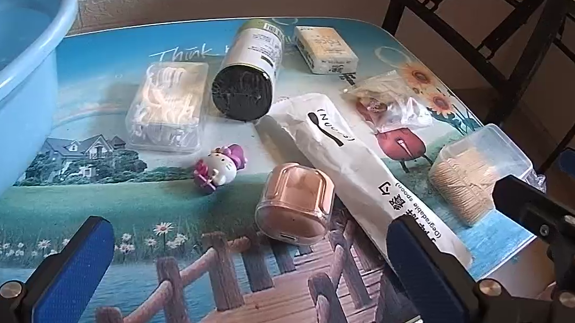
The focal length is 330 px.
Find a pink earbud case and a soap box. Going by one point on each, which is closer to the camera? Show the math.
Pink earbud case: pixel (294, 205), depth ≈ 16.8 cm
Soap box: pixel (326, 48), depth ≈ 31.1 cm
Depths: 16.8 < 31.1
Closer to the camera: pink earbud case
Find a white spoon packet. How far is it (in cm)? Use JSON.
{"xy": [364, 173], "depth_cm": 19.8}
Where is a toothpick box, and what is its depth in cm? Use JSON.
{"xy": [478, 173], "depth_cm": 21.2}
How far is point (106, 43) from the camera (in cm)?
32.9
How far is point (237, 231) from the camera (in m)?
0.18
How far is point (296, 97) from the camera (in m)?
0.26
